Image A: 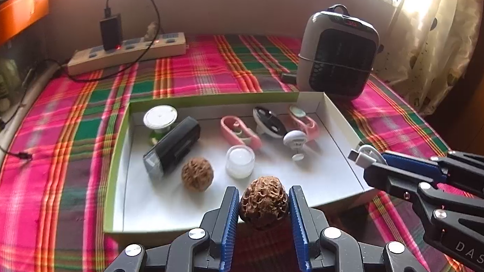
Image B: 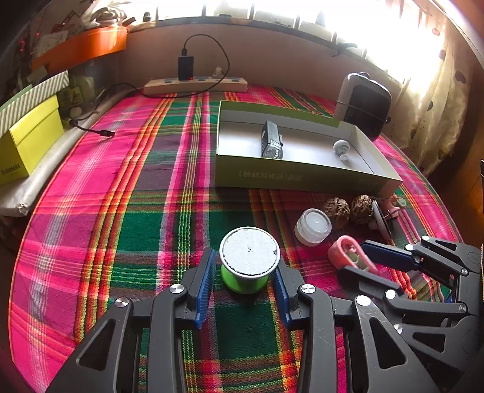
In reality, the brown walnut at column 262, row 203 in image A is 2.7 cm wide.
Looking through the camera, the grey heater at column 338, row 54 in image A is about 27.0 cm away.
